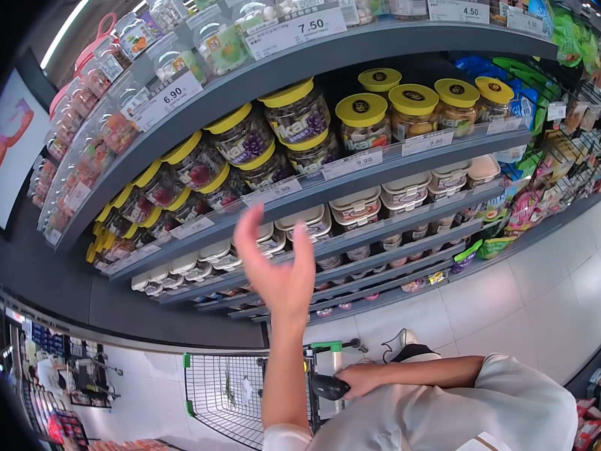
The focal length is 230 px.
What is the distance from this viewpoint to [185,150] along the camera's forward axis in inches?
11.83

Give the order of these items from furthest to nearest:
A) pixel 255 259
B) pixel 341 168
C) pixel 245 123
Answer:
pixel 341 168, pixel 245 123, pixel 255 259

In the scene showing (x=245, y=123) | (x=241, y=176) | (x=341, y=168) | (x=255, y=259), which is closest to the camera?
(x=255, y=259)

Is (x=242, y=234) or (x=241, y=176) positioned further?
(x=241, y=176)

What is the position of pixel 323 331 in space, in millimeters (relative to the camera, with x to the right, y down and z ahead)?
(127, 628, 1268)

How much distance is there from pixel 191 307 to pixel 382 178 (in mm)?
939

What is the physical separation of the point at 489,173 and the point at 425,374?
0.502 metres

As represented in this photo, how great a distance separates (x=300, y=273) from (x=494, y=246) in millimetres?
1347

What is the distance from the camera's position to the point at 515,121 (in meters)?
0.262

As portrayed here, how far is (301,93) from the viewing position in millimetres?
263

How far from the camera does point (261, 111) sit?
0.299 m

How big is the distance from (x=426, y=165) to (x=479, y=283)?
4.427 ft

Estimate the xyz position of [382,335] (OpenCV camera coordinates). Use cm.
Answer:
(52.2, 71.9, 130.8)

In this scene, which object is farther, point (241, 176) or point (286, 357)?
point (241, 176)

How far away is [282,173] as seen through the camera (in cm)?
38.1

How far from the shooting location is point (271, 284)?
26.1cm

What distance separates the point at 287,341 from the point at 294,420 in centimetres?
17.6

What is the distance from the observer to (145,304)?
0.669m

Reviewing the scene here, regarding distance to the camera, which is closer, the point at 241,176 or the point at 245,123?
the point at 245,123

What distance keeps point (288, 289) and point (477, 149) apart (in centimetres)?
41.6

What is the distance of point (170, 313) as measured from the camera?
0.791 m

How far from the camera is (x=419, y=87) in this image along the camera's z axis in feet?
0.987

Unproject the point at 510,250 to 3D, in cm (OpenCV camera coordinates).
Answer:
(140.2, 15.5, 106.0)
